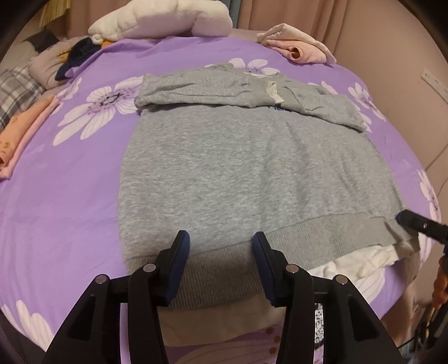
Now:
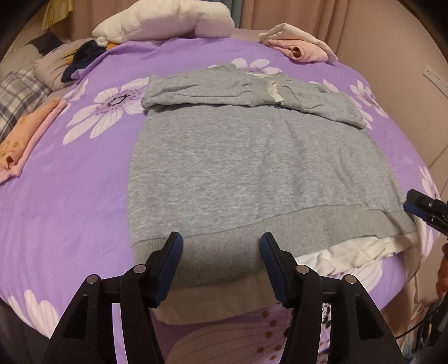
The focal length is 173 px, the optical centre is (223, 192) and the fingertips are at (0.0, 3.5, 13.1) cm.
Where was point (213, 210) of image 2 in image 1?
[211, 223]
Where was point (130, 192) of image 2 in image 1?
[121, 200]
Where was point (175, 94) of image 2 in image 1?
[171, 93]
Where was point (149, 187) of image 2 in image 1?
[142, 197]
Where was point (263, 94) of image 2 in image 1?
[263, 94]
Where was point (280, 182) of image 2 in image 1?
[284, 190]
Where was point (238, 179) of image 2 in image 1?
[239, 187]
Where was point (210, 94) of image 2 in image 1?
[208, 94]
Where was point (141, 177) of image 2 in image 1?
[133, 184]
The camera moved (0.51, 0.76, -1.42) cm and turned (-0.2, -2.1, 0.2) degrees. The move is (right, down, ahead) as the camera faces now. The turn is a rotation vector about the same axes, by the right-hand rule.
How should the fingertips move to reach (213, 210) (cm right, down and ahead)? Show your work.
Match in image 1: (211, 223)
Lens distortion: small
Without the rotation = (211, 223) rotated by (0.2, 2.1, -0.2) degrees = (217, 222)
Disparity in y = 222 - 210 = 12 px
Pixels from centre = 222 - 192 = 30 px
Depth = (focal length * move down - pixels from centre * move ahead) / disparity = (173 * 0.76 - 30 * (-1.42)) / 12 = (131.48 - (-42.6)) / 12 = 174.08 / 12 = 14.5 cm
Right of the camera = (x - centre x) * depth / focal length = (213 - 223) * 14.5 / 173 = -0.8 cm
Down from the camera = (y - centre y) * depth / focal length = (210 - 192) * 14.5 / 173 = 1.5 cm
Offset = (right, down, depth) - fingertips = (-0.8, 1.5, 14.5) - (0.0, 3.5, 13.1) = (-0.8, -2.0, 1.4) cm
Between the fingers? no
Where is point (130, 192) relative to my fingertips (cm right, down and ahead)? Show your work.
Match in image 1: (121, 200)
Lens distortion: too large to triangulate
Estimated depth ≈ 14.4 cm
Right of the camera ≈ -8.6 cm
Down from the camera ≈ 0.0 cm
Offset = (right, down, depth) - fingertips = (-8.6, 0.0, 14.4) - (0.0, 3.5, 13.1) = (-8.6, -3.5, 1.3) cm
Between the fingers? no
